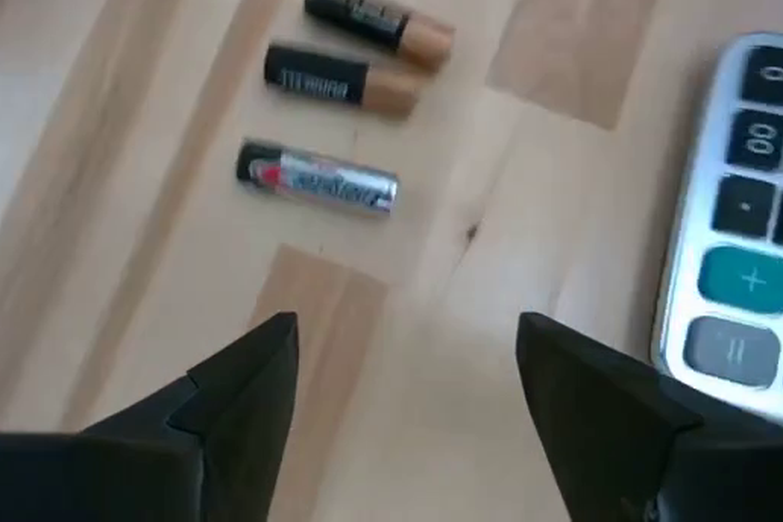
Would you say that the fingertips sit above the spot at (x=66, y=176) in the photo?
No.

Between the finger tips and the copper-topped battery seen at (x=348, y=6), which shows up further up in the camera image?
In the camera image, the copper-topped battery seen at (x=348, y=6) appears further up.

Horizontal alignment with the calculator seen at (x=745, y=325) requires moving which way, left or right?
Right!

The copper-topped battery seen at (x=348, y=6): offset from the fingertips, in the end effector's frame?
Move the gripper 1.5cm to the left, 7.4cm up and 7.8cm forward.

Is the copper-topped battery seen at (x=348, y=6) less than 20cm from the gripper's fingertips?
Yes.

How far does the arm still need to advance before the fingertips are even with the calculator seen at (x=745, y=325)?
Roughly 2.7cm ahead of the tips.

